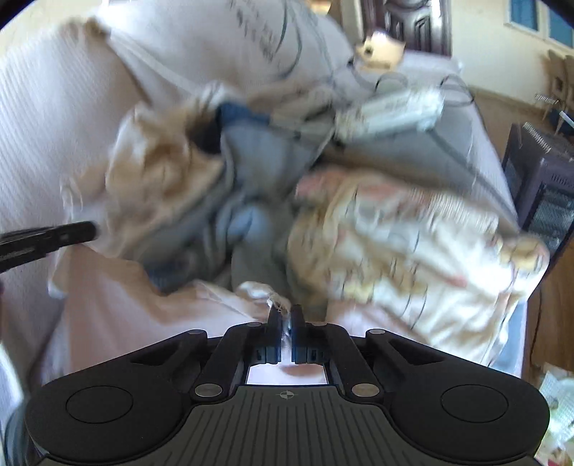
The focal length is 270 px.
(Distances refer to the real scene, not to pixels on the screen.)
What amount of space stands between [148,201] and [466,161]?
1.475 feet

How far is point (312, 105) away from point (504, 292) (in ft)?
2.116

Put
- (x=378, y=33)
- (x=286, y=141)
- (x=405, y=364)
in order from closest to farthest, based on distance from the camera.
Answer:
(x=405, y=364) < (x=286, y=141) < (x=378, y=33)

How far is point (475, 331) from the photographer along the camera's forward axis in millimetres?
178

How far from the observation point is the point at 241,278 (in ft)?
0.874

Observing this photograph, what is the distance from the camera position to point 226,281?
10.80 inches

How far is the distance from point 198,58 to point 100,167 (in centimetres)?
37.4

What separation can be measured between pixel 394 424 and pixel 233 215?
0.280 m

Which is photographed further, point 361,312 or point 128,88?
point 128,88

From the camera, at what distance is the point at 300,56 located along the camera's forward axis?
768mm

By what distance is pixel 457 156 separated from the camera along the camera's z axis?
33.6cm

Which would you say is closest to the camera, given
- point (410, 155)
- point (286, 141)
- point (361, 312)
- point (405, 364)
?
point (405, 364)

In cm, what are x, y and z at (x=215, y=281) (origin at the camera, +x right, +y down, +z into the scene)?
(-7.9, 3.5, 28.1)

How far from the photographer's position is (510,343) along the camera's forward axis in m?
0.169

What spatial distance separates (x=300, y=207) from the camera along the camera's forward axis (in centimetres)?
31.1

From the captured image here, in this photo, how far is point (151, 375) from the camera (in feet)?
0.188

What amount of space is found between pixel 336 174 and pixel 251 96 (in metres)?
0.449

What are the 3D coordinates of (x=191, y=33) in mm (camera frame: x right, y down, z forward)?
(-235, -525, 461)

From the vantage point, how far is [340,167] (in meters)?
0.395

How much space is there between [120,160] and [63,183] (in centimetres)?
8.8

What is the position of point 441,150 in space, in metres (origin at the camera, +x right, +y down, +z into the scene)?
(0.231, -0.149, 0.337)

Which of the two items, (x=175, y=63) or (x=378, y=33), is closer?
(x=175, y=63)
